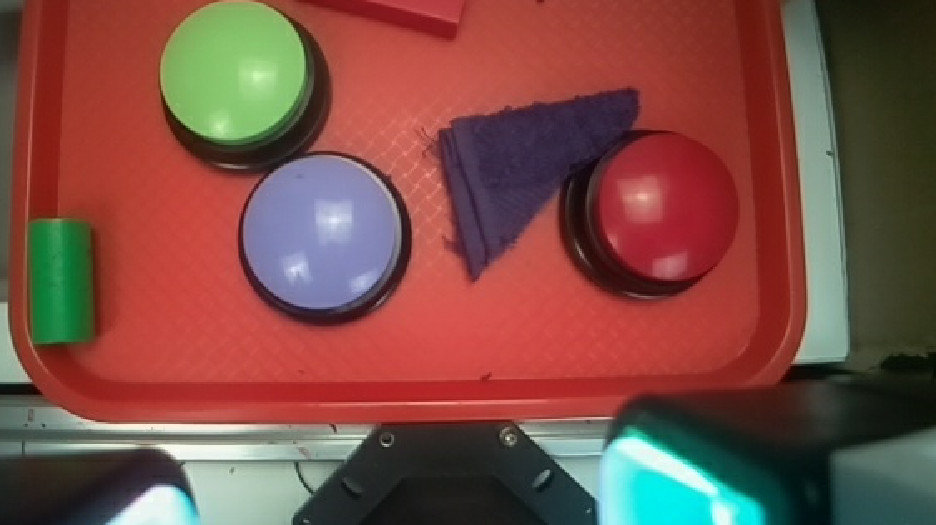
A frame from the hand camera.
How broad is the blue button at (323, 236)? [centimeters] 7.7 cm, roughly.
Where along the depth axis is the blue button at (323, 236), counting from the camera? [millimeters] The blue button at (323, 236) sits about 254 mm away.
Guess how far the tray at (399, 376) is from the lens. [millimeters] Around 285 mm.
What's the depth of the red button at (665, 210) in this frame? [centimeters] About 25.4 cm from the camera.
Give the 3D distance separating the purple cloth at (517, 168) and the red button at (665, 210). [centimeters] The distance is about 7.3 cm.
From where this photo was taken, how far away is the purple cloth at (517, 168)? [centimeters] Looks like 27.4 cm.
